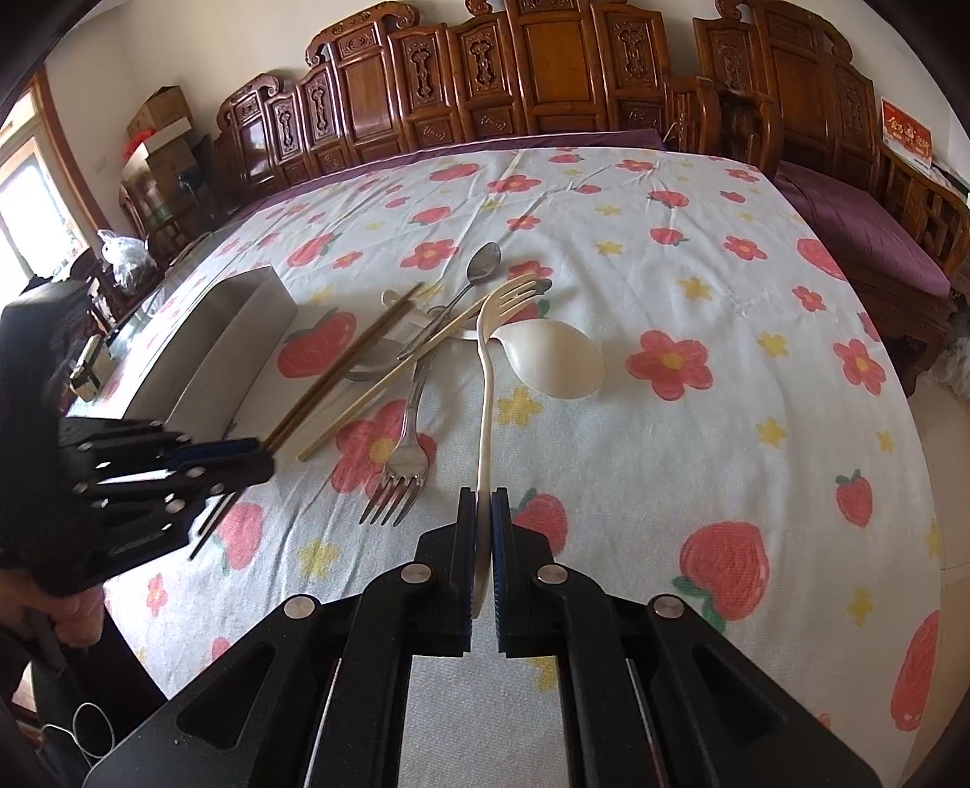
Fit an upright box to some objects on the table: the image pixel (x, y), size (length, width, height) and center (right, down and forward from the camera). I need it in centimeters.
white plastic spoon: [554, 359], [6.2, 4.1, 2.5], [3.7, -1.8, 21.0] cm

